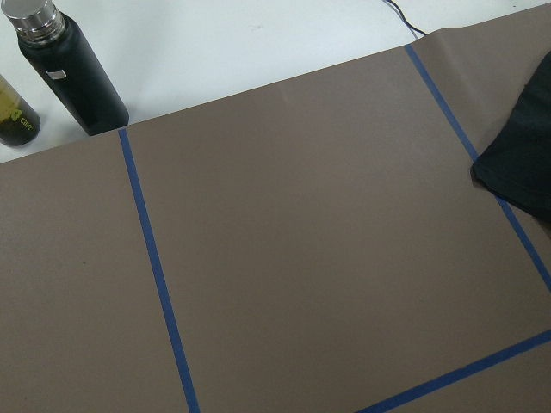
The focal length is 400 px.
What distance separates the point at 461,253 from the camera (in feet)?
1.485

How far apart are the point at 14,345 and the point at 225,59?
50.6 cm

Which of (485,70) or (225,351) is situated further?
(485,70)

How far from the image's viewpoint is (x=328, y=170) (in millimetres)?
490

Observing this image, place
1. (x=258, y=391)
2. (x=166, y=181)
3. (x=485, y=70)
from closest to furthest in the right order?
(x=258, y=391) < (x=166, y=181) < (x=485, y=70)

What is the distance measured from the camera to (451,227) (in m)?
0.464

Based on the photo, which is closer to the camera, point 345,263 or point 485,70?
point 345,263

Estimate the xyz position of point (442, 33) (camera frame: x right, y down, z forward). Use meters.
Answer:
(0.234, -0.246, 0.561)

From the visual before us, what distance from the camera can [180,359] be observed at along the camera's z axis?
1.352 feet

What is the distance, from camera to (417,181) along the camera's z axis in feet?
1.590

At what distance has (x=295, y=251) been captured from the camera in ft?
1.488

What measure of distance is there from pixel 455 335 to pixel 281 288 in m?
0.189

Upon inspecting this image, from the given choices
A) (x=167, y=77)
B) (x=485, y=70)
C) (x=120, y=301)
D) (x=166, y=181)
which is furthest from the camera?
(x=167, y=77)

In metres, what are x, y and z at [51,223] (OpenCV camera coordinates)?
(-0.261, 0.017, 0.465)

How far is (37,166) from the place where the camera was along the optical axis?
491 millimetres

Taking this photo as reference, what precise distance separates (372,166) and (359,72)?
5.56 inches

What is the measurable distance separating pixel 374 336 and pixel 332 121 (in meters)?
0.265

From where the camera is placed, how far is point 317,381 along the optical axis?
40.5 centimetres

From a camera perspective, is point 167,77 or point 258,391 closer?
point 258,391

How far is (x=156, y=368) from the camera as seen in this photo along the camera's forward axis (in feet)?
1.341

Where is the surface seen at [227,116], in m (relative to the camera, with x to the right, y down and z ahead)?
(-0.062, -0.119, 0.517)

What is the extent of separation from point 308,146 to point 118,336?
1.008 feet

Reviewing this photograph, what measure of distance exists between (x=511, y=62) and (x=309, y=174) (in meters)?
0.331
